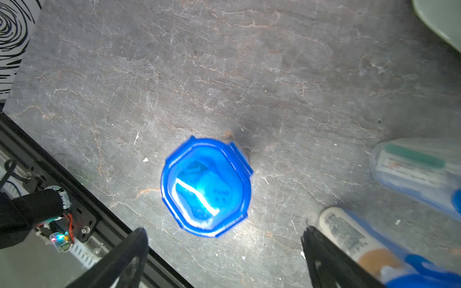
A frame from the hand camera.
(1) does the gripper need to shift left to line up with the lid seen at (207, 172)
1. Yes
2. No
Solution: 1
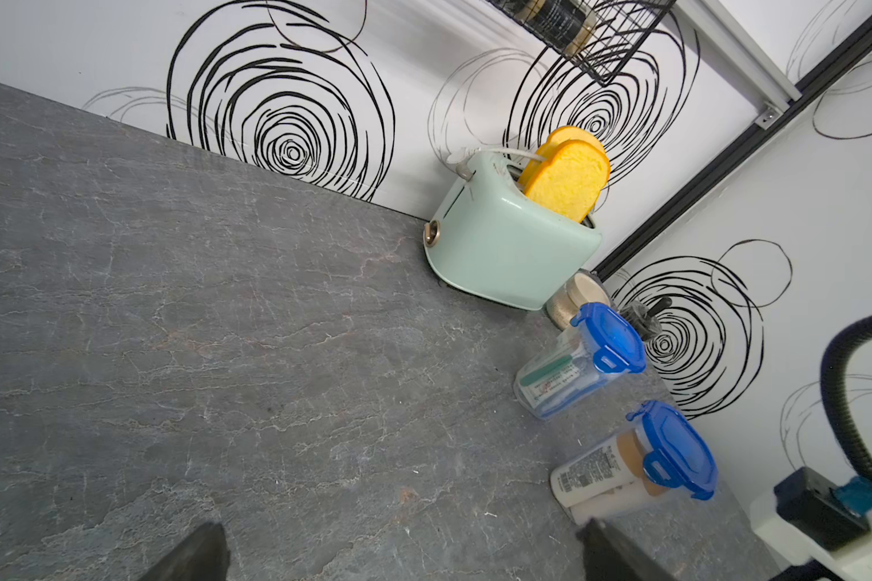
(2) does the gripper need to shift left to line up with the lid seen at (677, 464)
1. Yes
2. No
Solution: 2
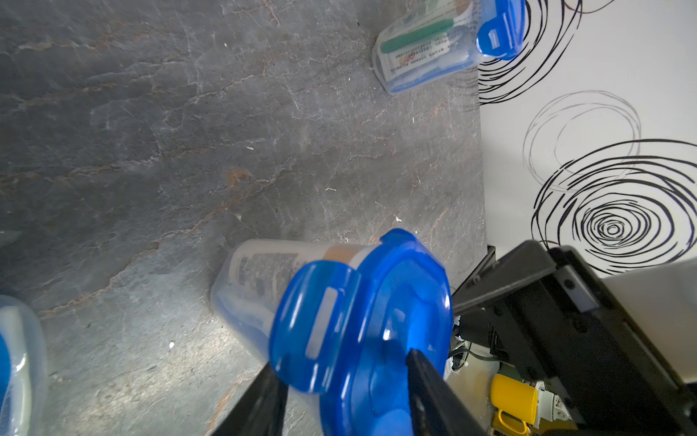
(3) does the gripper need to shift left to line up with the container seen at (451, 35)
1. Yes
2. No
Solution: 2
